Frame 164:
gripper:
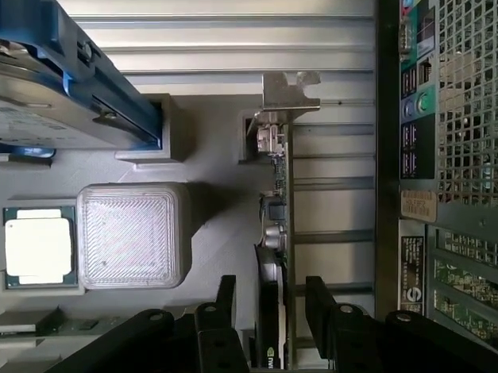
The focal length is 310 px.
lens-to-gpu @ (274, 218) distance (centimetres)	15.1
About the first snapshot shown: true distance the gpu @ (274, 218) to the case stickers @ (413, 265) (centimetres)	12.6
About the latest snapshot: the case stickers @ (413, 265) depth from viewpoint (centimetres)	21.4
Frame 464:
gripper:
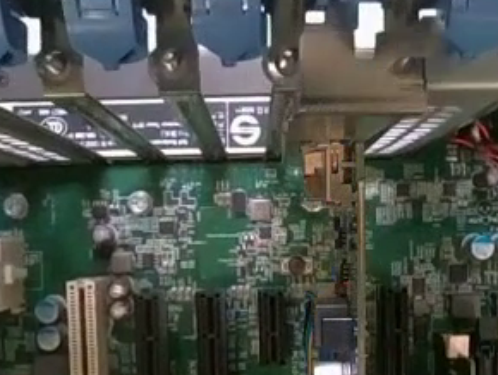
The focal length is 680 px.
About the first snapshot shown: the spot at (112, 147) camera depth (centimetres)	20.3
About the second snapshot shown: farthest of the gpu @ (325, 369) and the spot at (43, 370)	spot at (43, 370)
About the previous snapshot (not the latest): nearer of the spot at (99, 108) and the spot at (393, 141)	spot at (99, 108)
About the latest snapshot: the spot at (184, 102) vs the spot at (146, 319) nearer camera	spot at (184, 102)
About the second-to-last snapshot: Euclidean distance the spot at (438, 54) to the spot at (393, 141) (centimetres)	5.9
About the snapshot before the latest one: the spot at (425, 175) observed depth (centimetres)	18.3
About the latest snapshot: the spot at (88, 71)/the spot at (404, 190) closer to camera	spot at (88, 71)
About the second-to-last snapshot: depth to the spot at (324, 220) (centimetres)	23.0
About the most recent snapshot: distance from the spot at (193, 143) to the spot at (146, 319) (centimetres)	6.1
